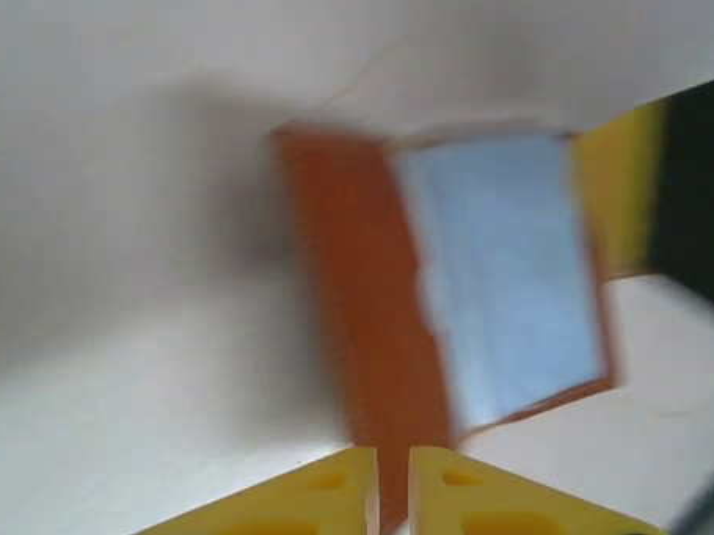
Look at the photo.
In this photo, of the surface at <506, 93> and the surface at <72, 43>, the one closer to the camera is the surface at <72, 43>.
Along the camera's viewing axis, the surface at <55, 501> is 16.5 cm out.
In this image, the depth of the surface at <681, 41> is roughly 28.5 cm.
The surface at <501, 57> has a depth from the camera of 23.5 cm.
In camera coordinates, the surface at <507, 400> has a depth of 22.9 cm.
